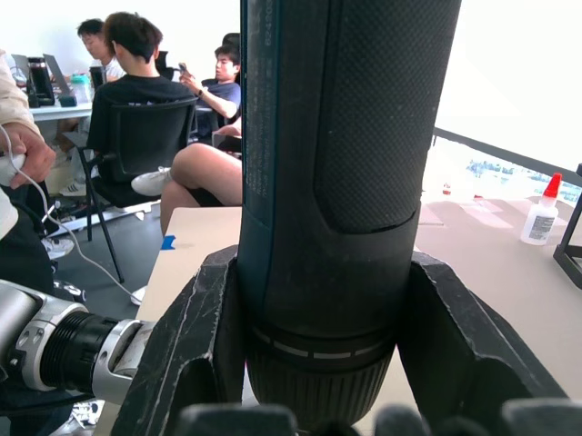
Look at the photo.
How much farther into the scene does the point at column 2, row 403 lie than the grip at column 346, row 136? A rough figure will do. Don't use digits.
Twenty centimetres.

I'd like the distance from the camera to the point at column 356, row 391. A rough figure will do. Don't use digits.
Eight centimetres.

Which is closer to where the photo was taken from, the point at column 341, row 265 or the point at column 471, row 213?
The point at column 341, row 265.

